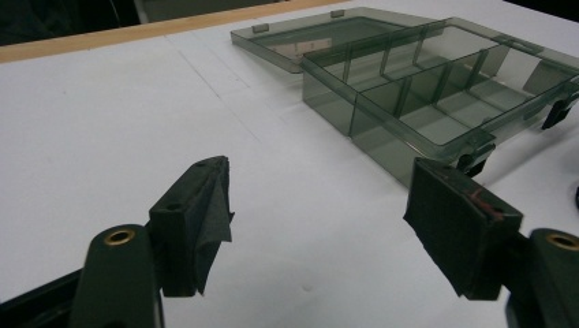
Prompt: which of the point at (283, 52) and the point at (298, 220) does the camera see from farther away
[A] the point at (298, 220)
[B] the point at (283, 52)
Response: [B] the point at (283, 52)

Prompt: From the point at (23, 252), how far is the point at (471, 243)?
[A] 5.9cm
[B] 10.8cm
[C] 3.3cm
[D] 19.5cm
Response: [D] 19.5cm

Prompt: camera to the point at (62, 44) distance pls
[A] 33.2cm
[B] 198.4cm
[C] 60.3cm
[D] 109.4cm
Response: [A] 33.2cm

